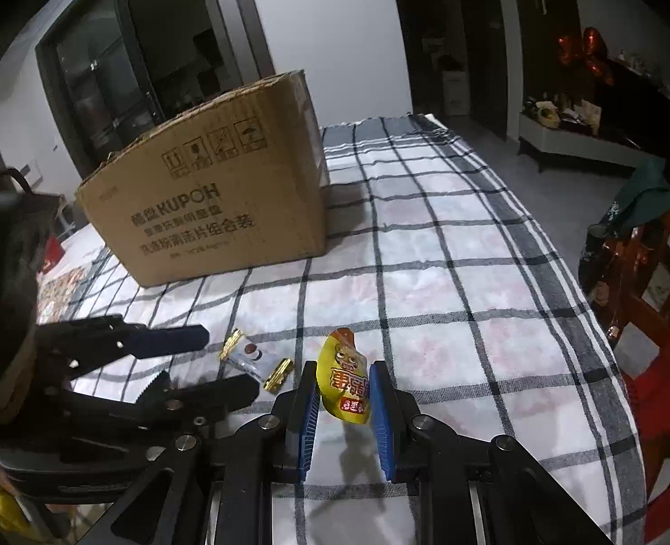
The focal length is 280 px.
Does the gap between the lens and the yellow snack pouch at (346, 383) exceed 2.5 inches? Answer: Yes.
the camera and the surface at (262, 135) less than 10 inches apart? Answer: Yes.
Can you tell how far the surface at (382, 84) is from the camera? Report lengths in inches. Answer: 43 inches.
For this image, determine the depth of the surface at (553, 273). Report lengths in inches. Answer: 7 inches.
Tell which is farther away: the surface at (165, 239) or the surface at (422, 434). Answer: The surface at (165, 239).
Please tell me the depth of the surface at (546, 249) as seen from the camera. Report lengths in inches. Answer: 8 inches.
